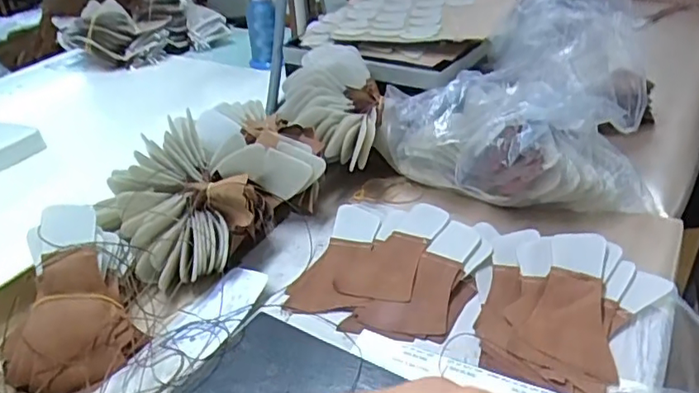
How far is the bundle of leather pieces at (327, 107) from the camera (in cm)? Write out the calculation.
Edges: (351, 45), (351, 172)
Real size ~ 15.5 cm
Size in pixels = 172 - 45 = 127 px
Focal length ~ 580 px
Depth = focal length * real size / size in pixels = 580 * 15.5 / 127 = 70.8 cm
